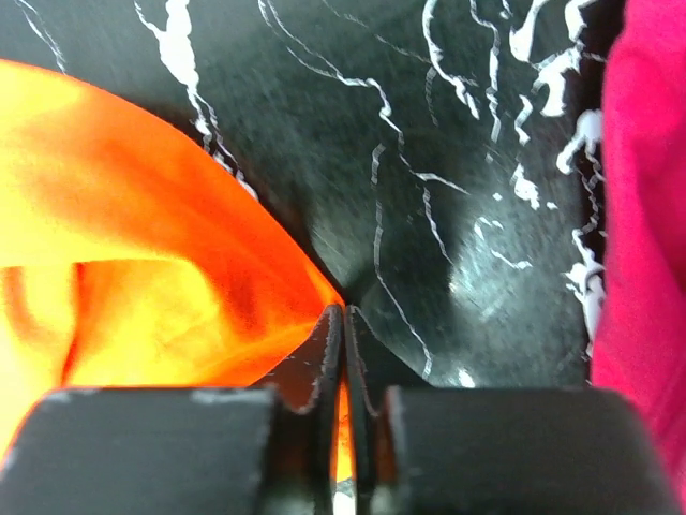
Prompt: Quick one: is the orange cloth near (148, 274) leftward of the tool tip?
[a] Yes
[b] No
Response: a

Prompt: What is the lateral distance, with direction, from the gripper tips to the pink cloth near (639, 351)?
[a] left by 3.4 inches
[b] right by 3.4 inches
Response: b

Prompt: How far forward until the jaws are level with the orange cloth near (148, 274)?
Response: 0.4 inches.

